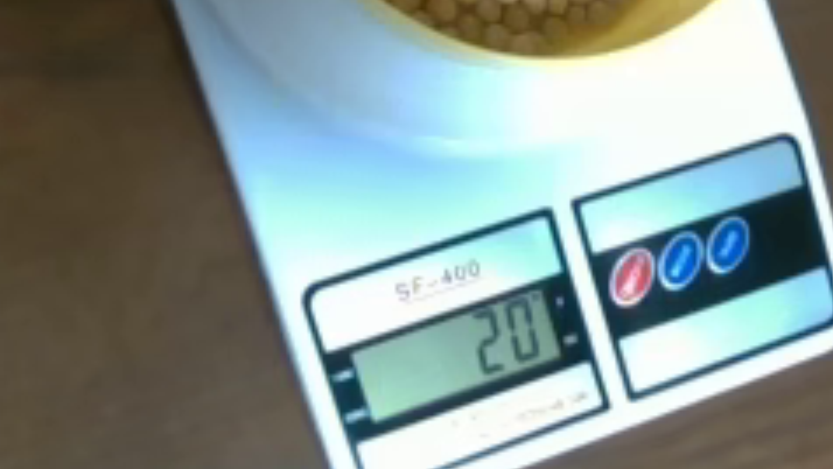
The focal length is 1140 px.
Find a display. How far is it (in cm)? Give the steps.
Location: (484, 341)
Endpoints: (366, 386), (551, 321)
Apparent size = √((551 - 366)² + (386 - 321)²) = 196 px
Real size ≈ 5.0 cm
Depth = focal length · real size / apparent size = 1140 · 5.0 / 196 = 29.1 cm
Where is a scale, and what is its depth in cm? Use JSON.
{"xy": [547, 236], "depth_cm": 29.4}
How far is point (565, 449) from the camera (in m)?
0.313
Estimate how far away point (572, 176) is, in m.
0.296
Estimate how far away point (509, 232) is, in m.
0.292
